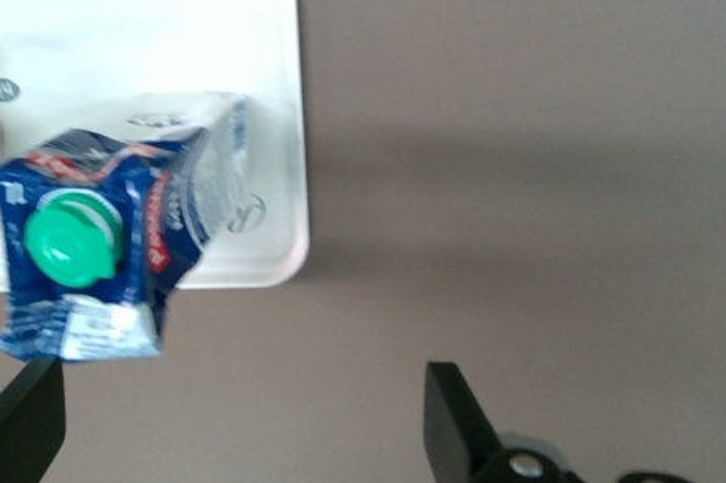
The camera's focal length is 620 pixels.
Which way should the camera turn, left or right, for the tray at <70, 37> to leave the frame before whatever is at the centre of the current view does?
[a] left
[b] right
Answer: [b] right
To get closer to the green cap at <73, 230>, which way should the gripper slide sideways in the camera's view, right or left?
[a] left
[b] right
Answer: [a] left
